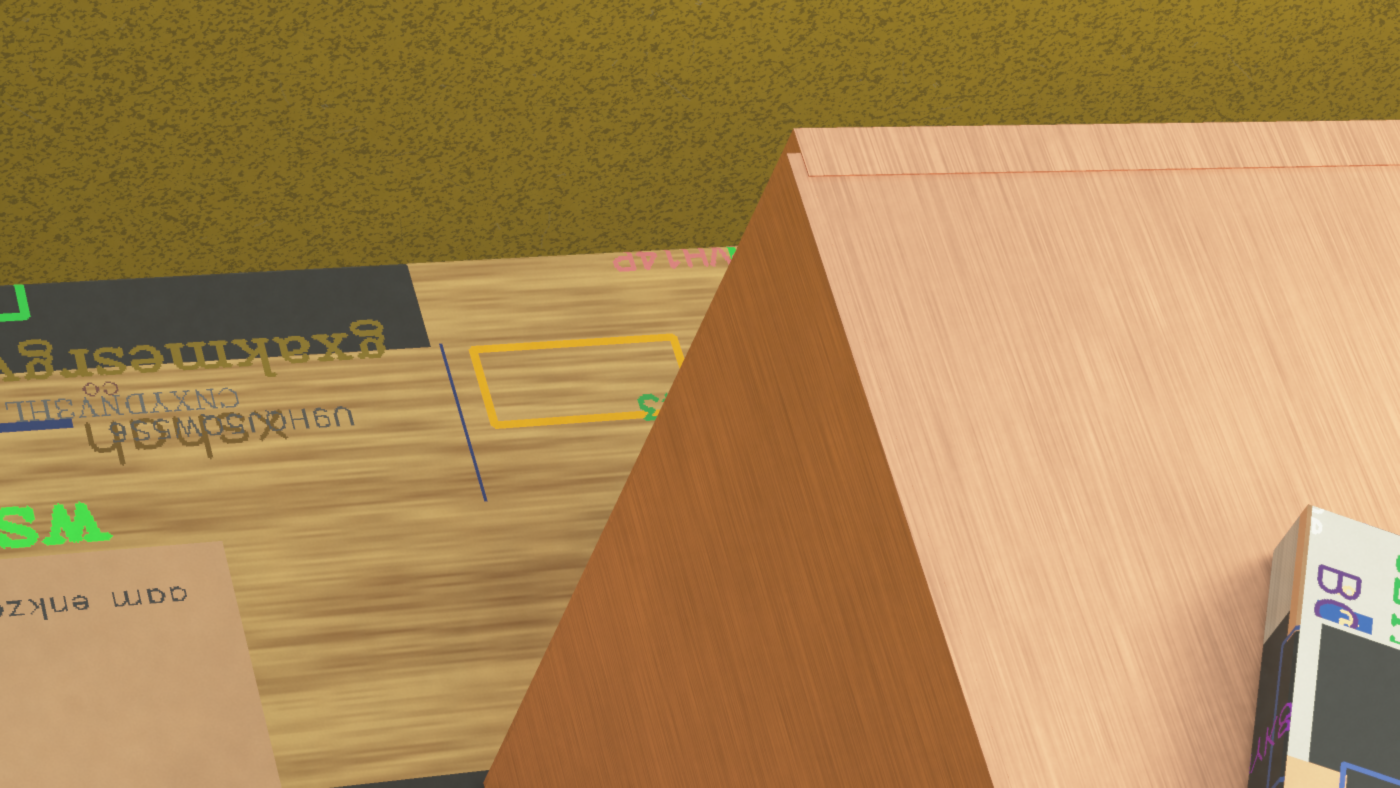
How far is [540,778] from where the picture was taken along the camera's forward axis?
1.006 metres

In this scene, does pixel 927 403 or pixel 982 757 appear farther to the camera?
pixel 927 403

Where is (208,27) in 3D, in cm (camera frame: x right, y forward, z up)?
(-20.6, 148.3, 15.4)

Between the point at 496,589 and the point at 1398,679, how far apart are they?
41.3 cm

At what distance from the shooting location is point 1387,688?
29.65 inches

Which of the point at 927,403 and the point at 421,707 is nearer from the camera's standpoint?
the point at 927,403

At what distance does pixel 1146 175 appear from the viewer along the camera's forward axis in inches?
33.54

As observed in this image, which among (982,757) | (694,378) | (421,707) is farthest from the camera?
(421,707)

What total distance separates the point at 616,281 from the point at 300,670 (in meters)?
0.198

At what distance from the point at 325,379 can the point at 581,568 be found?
4.08 inches

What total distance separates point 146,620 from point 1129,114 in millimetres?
790

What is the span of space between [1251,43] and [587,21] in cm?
35.3

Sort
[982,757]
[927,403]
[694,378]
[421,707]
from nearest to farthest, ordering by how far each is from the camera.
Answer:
[982,757] < [927,403] < [694,378] < [421,707]

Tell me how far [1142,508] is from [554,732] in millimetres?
256

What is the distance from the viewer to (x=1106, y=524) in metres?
0.785

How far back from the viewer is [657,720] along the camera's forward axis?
0.917 metres

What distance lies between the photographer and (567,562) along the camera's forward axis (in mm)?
1123

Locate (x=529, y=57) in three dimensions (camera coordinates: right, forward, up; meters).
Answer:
(-0.075, 1.560, 0.149)

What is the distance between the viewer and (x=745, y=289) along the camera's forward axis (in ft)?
2.787

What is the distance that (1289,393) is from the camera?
0.823 meters

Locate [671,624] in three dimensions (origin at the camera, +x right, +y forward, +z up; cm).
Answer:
(-0.7, 90.5, -5.9)

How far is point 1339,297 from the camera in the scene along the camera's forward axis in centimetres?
84.6

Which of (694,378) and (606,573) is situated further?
(606,573)
